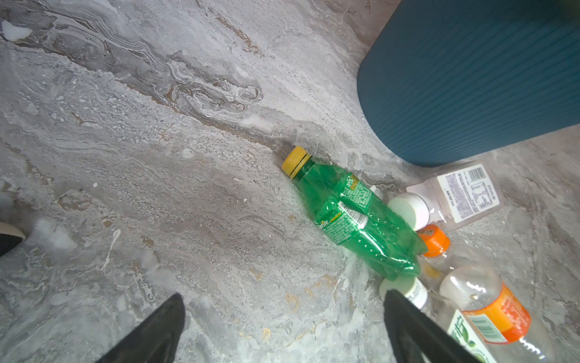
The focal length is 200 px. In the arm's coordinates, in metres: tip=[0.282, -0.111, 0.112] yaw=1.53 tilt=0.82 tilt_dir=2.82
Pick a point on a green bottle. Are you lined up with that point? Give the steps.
Green bottle: pixel (345, 208)
Going straight down, the gripper lands at: (250, 282)
Offset right in the picture: about 0.076 m
Offset up in the picture: about 0.058 m
Picture right, in the arm's axes = (cos(yaw), sin(yaw)) = (cos(1.53), sin(1.53)) = (0.041, 0.999)
Picture up, in the arm's axes = (-sin(yaw), cos(yaw)) = (-0.999, 0.041)
Move = offset right * picture right + offset up * picture up = 0.076 * (0.041, 0.999) + 0.058 * (-0.999, 0.041) = (-0.055, 0.078) m
Target = tip + move = (0.282, -0.111) + (-0.055, 0.078) = (0.227, -0.033) m
Distance to move = sqrt((-0.055)^2 + 0.078^2) = 0.095 m
Lined up (within 0.02 m)? 0.095 >= 0.02, so no
